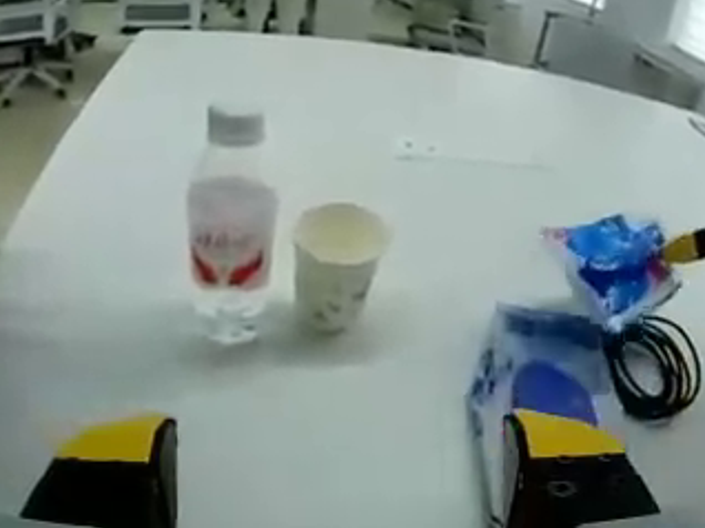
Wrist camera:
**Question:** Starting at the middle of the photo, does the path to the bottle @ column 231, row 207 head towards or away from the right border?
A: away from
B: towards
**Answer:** A

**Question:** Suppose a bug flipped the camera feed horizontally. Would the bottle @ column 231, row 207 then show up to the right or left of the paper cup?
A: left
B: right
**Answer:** B

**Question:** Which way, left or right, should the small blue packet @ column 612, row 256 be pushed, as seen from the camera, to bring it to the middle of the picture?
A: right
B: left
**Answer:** B

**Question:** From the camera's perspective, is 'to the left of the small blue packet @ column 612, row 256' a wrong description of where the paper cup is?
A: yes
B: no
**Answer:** B

